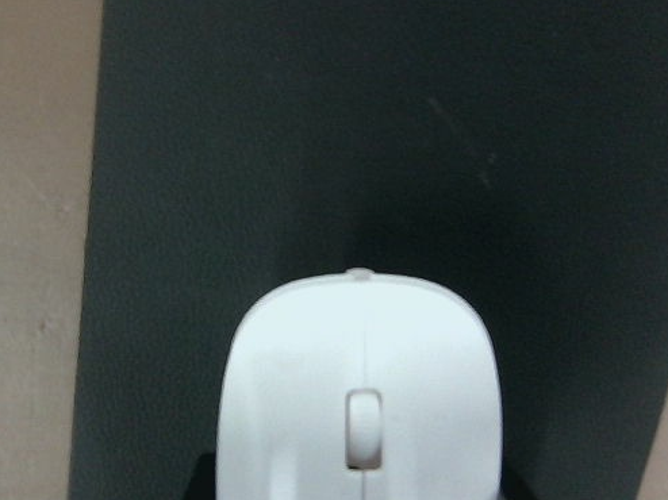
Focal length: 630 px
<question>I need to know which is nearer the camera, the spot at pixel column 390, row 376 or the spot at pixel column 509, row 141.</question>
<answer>The spot at pixel column 390, row 376.</answer>
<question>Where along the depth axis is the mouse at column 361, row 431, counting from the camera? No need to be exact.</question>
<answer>Around 12 centimeters.</answer>
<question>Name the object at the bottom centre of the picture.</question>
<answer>a white computer mouse</answer>
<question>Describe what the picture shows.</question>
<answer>A white computer mouse with a scroll wheel is seen from above against a dark, flat, textured surface, with a beige surface visible along the left side.</answer>
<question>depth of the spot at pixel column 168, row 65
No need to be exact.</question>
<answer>Around 15 centimeters.</answer>
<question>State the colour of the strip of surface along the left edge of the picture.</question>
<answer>It is beige.</answer>
